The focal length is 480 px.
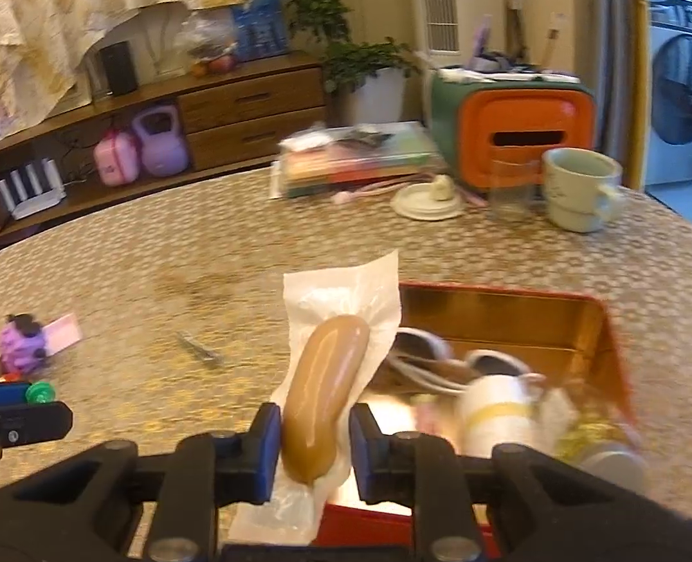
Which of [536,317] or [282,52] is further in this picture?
[282,52]

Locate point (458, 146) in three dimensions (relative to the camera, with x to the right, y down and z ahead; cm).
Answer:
(13.0, -15.6, 52.9)

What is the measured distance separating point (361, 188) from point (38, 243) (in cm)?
50.4

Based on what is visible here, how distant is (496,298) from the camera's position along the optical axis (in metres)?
0.333

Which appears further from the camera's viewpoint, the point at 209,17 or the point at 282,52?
the point at 282,52

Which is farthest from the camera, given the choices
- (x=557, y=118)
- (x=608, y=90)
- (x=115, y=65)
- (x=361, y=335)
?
(x=115, y=65)

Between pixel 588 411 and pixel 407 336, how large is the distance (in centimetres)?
13.9

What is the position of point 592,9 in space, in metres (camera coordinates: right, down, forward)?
(0.778, -0.847, 1.173)

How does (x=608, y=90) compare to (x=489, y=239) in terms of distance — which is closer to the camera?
(x=489, y=239)

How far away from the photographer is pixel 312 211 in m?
0.598

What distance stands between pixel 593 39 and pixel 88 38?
1.757m

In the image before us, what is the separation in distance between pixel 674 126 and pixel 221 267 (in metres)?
1.935

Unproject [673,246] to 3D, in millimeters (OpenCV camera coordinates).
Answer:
(381, -44, 461)

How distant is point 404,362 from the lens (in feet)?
1.110

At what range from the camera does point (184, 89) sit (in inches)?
58.87

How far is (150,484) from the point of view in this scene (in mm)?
81

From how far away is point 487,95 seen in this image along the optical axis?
1.614 ft

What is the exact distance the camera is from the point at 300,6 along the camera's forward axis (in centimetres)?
160.3

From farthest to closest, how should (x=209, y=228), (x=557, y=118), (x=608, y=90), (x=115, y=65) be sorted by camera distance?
(x=115, y=65) → (x=608, y=90) → (x=209, y=228) → (x=557, y=118)

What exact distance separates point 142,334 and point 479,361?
310 mm

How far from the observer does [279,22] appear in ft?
5.592

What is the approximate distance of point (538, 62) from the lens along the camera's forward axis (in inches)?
60.14

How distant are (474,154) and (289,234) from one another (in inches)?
9.32
